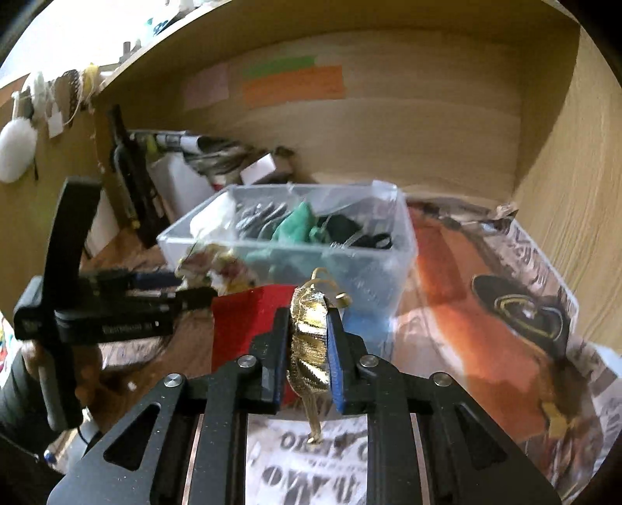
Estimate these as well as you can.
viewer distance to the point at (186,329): 0.21 m.
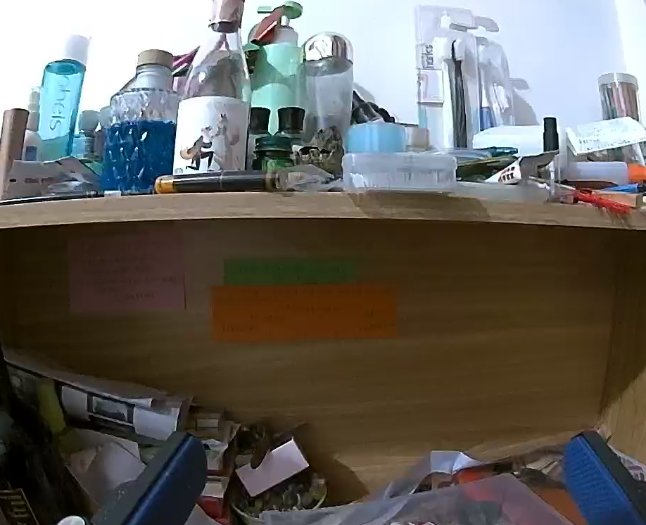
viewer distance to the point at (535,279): 0.49 m.
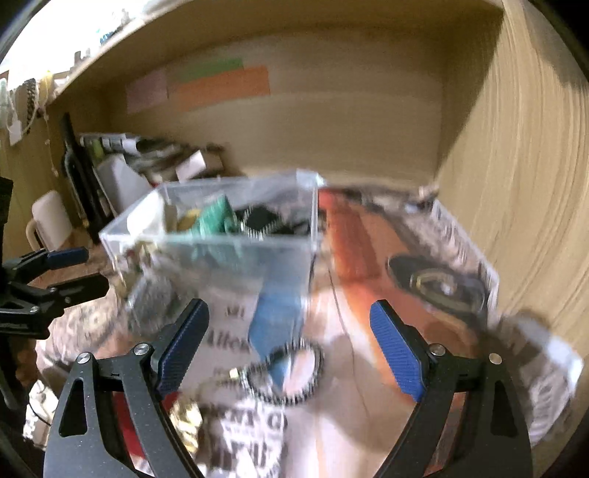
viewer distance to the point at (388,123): 0.33 m.
